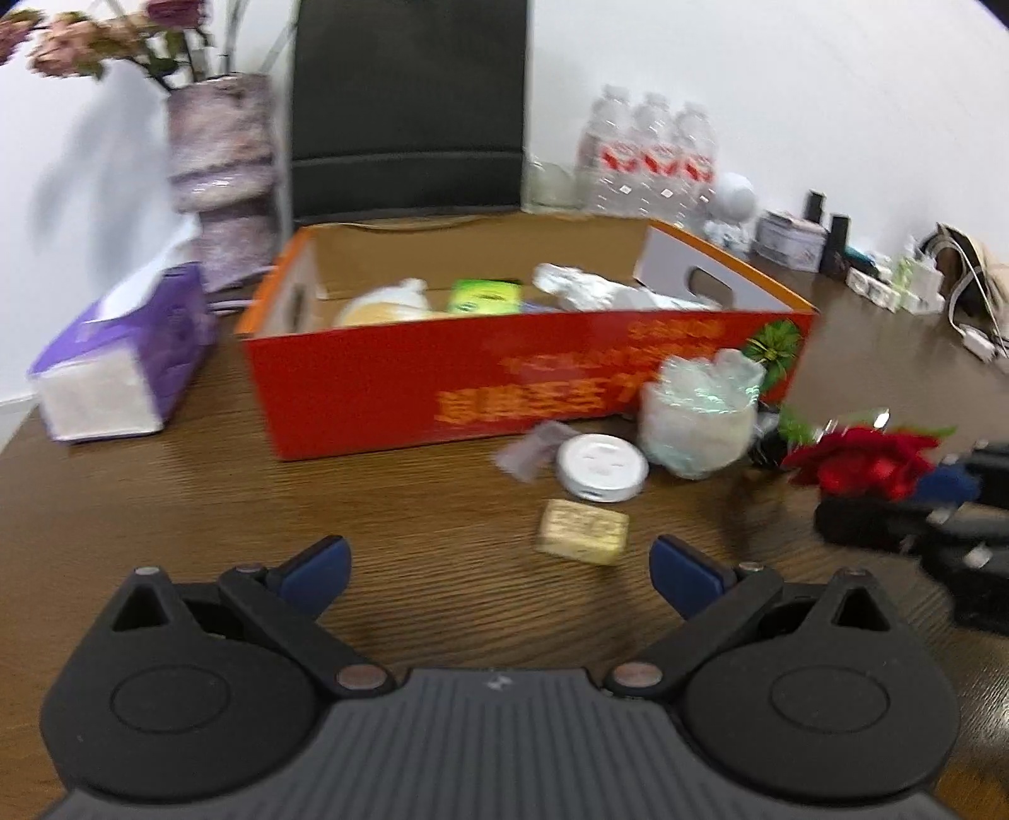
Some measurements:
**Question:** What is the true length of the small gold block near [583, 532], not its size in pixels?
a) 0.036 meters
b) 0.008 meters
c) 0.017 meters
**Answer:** a) 0.036 meters

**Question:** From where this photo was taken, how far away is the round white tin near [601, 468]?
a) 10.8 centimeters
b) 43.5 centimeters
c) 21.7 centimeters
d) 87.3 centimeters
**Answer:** c) 21.7 centimeters

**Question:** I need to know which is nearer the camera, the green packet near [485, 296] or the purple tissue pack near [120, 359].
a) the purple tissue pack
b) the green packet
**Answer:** a) the purple tissue pack

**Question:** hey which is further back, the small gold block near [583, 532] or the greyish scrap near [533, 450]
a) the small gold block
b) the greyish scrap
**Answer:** b) the greyish scrap

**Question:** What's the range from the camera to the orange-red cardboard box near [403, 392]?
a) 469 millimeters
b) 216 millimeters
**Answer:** b) 216 millimeters

